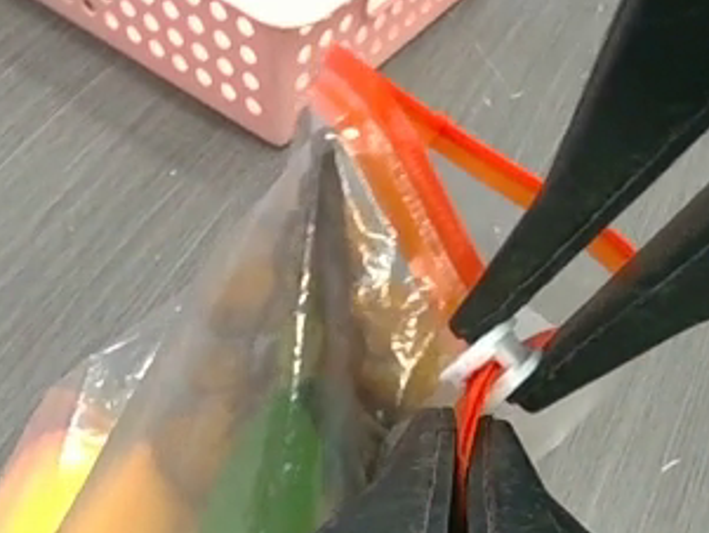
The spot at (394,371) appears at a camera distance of 15.5 centimetres.
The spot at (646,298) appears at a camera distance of 12.4 centimetres.
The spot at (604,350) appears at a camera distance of 13.3 centimetres.
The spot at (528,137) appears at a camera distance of 47.7 centimetres.
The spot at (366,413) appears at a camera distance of 15.8 centimetres.
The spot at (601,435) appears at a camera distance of 37.2 centimetres.
